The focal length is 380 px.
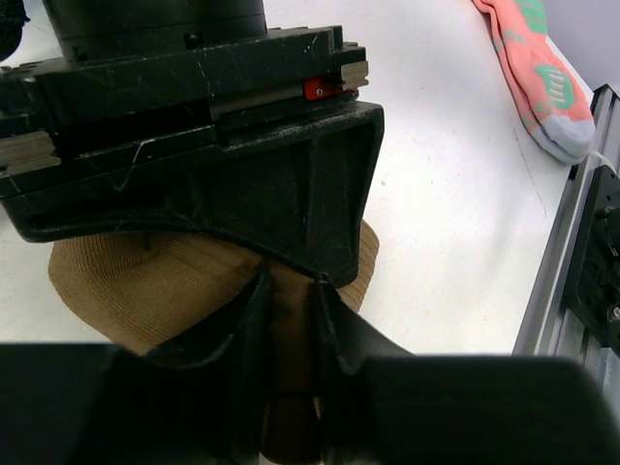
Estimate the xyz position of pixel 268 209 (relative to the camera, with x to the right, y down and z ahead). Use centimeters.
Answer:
(-1.2, -0.8, 11.3)

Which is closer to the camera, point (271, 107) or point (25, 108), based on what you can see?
point (25, 108)

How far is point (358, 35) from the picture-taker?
0.909 feet

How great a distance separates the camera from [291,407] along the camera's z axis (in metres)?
0.114

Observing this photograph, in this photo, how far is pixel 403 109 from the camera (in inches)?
10.71

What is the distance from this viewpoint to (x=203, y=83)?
0.082 metres

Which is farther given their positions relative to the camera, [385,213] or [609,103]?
[609,103]

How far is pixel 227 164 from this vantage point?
0.100m

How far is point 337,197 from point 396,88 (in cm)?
18.6

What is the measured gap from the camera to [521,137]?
0.344 metres

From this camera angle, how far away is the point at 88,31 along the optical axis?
0.255 ft

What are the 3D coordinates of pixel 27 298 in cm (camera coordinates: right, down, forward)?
(-9.9, 2.2, 13.2)

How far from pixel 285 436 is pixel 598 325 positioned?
0.921 feet

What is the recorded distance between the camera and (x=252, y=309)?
3.92 inches

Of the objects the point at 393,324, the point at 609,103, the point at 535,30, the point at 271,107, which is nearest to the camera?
the point at 271,107

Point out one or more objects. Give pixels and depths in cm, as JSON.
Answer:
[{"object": "smooth white table", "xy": [455, 194], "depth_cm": 26.9}, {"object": "ribbed-knit tan sock", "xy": [126, 281], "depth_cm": 11.9}]

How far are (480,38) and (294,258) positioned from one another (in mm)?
362
